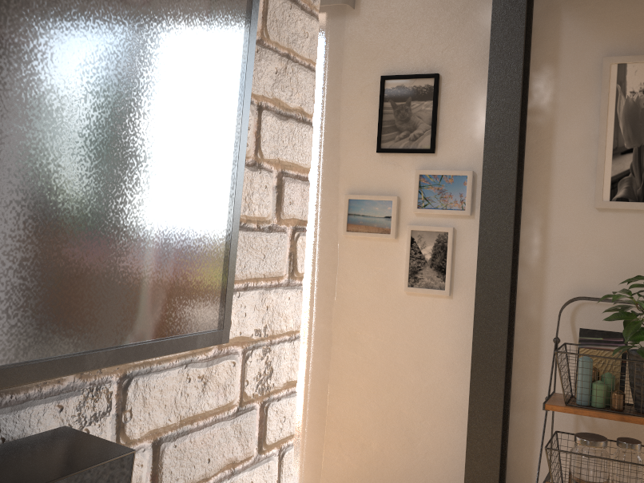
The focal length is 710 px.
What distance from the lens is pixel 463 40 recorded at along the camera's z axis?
2.90 m

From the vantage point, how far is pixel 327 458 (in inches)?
124

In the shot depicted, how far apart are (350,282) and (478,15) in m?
1.25

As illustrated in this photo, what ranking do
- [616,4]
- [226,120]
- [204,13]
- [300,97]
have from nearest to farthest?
[204,13] < [226,120] < [300,97] < [616,4]

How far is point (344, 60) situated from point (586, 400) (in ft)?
5.73

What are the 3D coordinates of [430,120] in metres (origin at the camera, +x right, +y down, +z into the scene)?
(0.45, -0.51, 2.95)

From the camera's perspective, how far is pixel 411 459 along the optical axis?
2982 millimetres

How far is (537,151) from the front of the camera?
2.76 meters

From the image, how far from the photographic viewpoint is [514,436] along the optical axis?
2.79m

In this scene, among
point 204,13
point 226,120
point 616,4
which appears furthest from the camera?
point 616,4

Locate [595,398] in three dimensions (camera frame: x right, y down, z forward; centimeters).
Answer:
(92, 53, 235)

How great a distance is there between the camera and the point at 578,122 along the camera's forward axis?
2691 mm

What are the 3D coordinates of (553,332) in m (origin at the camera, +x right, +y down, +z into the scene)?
(0.90, 0.35, 2.73)

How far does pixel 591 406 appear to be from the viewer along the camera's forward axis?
2376mm

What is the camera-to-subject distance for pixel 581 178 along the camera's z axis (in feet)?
8.81

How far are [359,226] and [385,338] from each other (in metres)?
0.50

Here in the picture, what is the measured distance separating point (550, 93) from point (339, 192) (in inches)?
38.9

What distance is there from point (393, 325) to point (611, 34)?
145 centimetres

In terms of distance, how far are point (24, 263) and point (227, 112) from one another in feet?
0.81

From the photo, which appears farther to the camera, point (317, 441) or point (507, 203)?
point (317, 441)

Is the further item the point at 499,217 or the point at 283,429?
the point at 499,217

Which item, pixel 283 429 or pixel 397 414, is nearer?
pixel 283 429

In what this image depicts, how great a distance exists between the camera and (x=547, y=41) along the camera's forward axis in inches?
108
